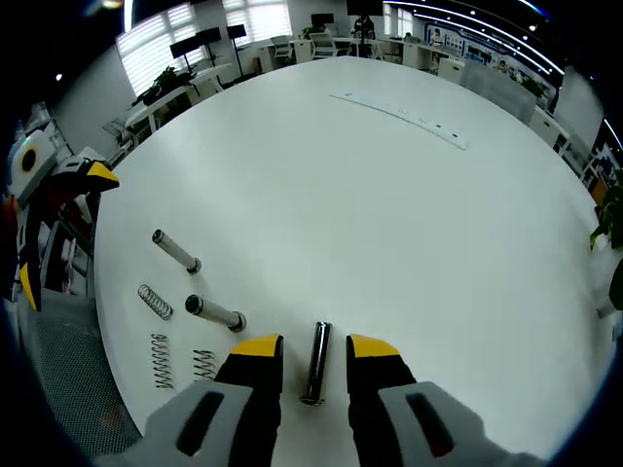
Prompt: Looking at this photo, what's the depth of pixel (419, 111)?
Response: 31.1 centimeters

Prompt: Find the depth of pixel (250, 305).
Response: 15.6 centimeters

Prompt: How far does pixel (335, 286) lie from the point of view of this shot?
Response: 15.9 centimeters

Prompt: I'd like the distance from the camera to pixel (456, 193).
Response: 19.6 centimeters

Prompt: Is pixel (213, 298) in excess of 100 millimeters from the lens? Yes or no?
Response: yes

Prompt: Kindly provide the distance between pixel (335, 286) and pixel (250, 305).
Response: 7.1 centimeters

